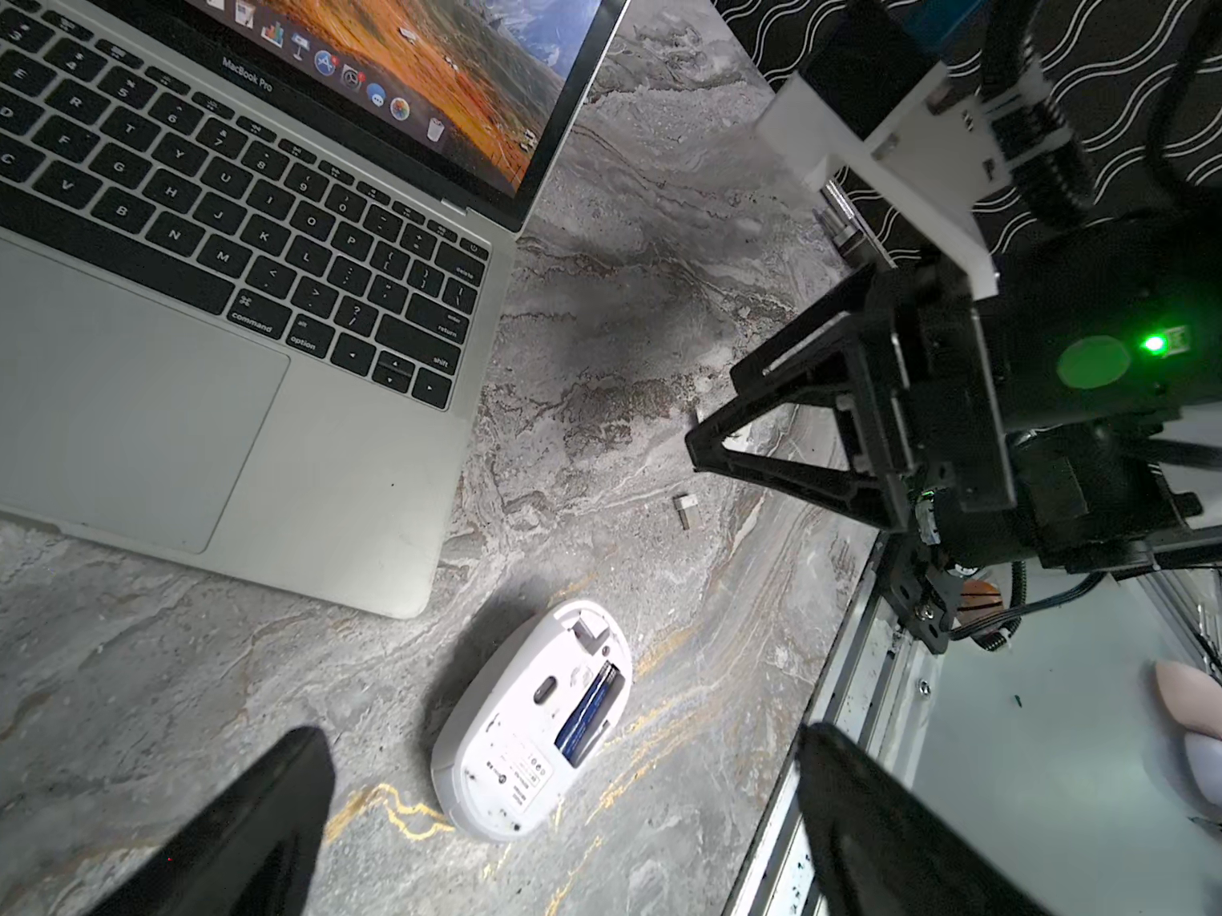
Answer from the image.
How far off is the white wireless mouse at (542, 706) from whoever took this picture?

About 219 mm.

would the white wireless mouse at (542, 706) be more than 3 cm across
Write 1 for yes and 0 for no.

1

